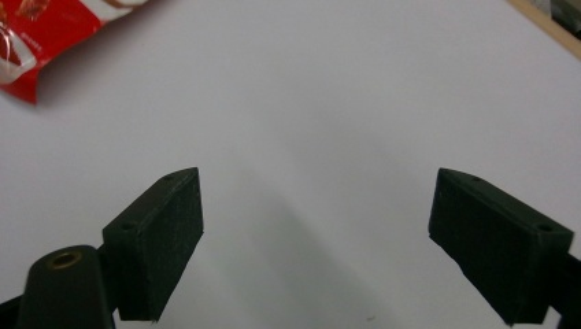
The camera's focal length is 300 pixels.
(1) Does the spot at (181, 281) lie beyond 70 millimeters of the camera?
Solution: Yes.
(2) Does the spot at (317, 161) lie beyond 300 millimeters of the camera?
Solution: No.
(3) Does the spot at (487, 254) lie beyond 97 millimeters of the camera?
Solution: No.
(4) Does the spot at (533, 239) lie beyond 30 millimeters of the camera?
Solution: Yes.
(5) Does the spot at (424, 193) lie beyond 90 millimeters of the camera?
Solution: Yes.
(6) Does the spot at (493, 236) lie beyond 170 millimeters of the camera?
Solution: No.
